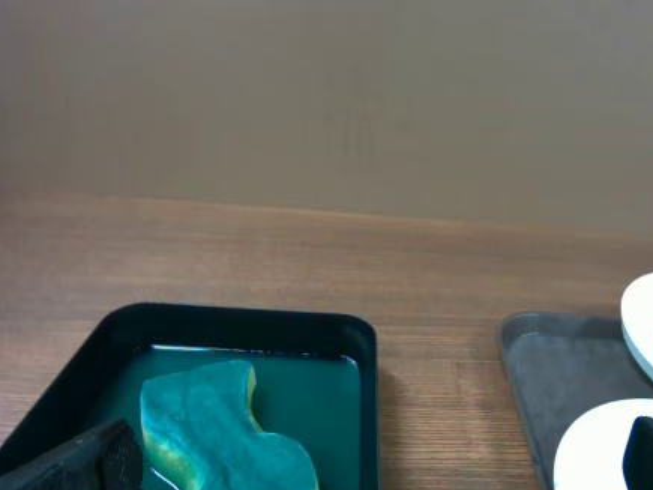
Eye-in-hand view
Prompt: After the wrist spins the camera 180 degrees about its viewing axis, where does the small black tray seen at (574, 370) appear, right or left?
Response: Left

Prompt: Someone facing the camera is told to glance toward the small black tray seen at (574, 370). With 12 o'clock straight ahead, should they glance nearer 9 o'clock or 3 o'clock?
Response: 9 o'clock

